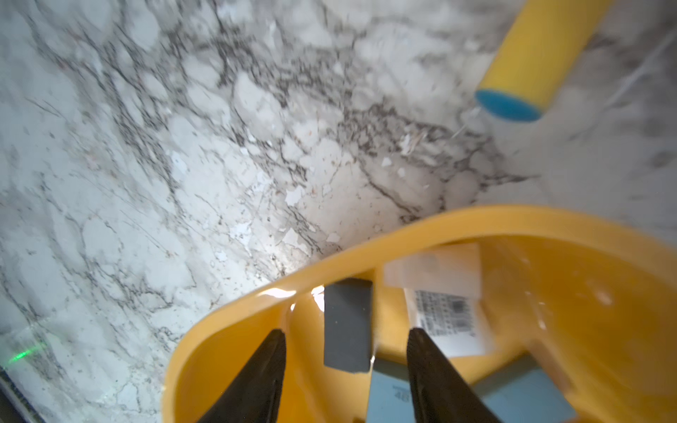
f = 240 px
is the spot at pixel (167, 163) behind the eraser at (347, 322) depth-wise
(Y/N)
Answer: Y.
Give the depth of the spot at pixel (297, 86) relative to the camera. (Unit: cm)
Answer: Roughly 12.5 centimetres from the viewpoint.
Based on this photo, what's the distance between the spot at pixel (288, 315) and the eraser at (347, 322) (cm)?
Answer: Roughly 4.1 centimetres.
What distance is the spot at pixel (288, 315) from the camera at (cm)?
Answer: I'd say 14.3 centimetres.
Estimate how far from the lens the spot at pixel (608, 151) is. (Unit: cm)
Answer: It's 9.5 centimetres away.
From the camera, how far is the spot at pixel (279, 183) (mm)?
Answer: Looks like 135 millimetres.
